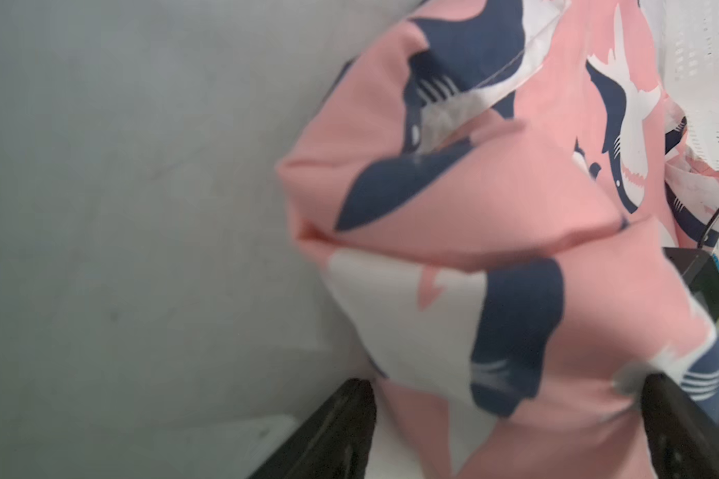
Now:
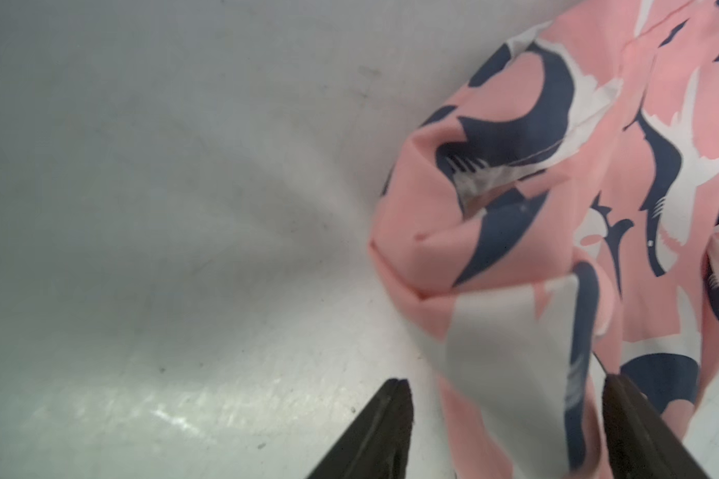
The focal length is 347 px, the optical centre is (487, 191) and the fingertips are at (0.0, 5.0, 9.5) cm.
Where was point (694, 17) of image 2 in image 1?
out of view
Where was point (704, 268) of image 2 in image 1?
[667, 195]
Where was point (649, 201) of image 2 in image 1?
[608, 143]
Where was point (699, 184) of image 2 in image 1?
[643, 117]
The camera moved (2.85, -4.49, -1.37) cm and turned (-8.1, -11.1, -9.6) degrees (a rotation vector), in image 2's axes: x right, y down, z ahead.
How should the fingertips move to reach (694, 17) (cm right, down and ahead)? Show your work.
Match in image 1: out of view, so can't triangulate
Depth ≈ 17.7 cm
Right of the camera ≈ 10.6 cm
Down from the camera ≈ -8.3 cm
From the fingertips = (right, down, depth) - fingertips = (10.6, -8.3, 17.7) - (0.0, 5.0, 9.5) = (10.6, -13.3, 8.2) cm
If I closed now, would that point be between the fingertips? no
